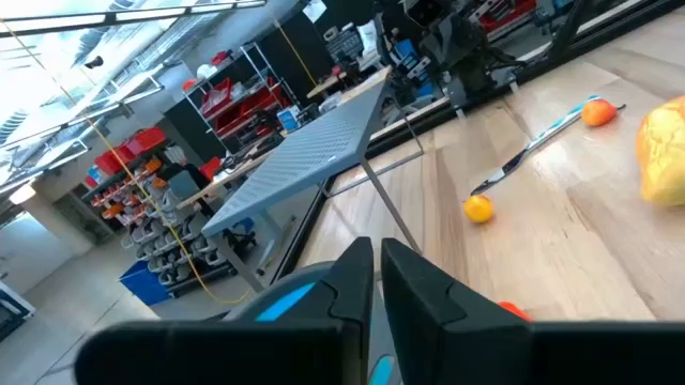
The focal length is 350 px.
What's the approach-axis offset to the orange fruit near (x=476, y=204) from the fingertips?
[A] 10.2 inches
[B] 1.8 inches
[C] 5.8 inches
[D] 3.3 inches
A

Can you confirm the orange fruit near (x=476, y=204) lies to the right of the end effector?
[A] No
[B] Yes
B

